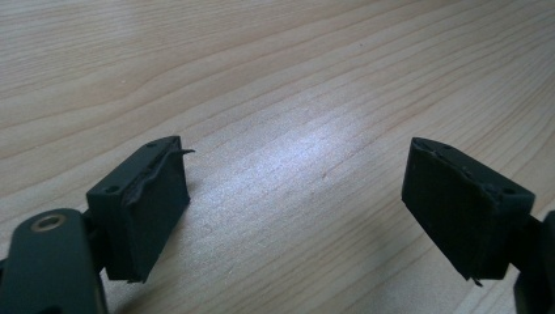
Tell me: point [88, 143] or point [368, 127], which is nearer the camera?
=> point [88, 143]
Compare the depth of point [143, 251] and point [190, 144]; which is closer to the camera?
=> point [143, 251]
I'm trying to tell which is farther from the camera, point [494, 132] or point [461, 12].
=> point [461, 12]
